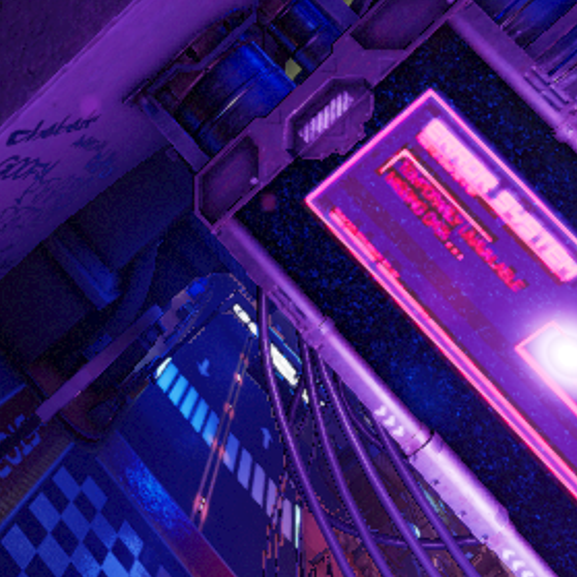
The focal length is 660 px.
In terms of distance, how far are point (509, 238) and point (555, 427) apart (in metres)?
1.70

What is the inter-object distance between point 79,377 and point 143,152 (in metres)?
3.53

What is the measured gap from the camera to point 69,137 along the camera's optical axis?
6508 mm

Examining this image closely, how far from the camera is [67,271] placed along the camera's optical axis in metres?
22.5

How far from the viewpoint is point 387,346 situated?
21.5 ft

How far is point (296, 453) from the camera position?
8.04m

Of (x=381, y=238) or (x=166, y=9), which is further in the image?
(x=381, y=238)

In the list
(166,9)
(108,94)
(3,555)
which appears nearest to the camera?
(166,9)

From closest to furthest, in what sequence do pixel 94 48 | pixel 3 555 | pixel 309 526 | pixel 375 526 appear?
1. pixel 94 48
2. pixel 3 555
3. pixel 309 526
4. pixel 375 526

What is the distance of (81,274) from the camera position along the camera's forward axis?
22.5 m

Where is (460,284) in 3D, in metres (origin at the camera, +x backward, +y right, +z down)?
(-6.30, 1.49, -0.10)

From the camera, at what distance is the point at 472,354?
6.46 meters

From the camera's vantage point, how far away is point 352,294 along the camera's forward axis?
6.46 m

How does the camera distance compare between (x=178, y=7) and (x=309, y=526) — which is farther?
(x=309, y=526)

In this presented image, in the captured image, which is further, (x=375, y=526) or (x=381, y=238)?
(x=375, y=526)

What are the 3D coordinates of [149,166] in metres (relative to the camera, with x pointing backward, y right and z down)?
(-22.60, -4.93, -4.34)

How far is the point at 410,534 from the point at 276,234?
3704 mm

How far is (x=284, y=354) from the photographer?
81.5 feet

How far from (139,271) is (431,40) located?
20188 millimetres

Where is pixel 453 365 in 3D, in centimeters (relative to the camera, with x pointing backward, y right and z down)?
(-651, 144, 62)

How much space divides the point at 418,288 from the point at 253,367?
745 inches

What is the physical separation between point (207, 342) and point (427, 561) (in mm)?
38735

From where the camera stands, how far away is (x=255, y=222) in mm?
6395
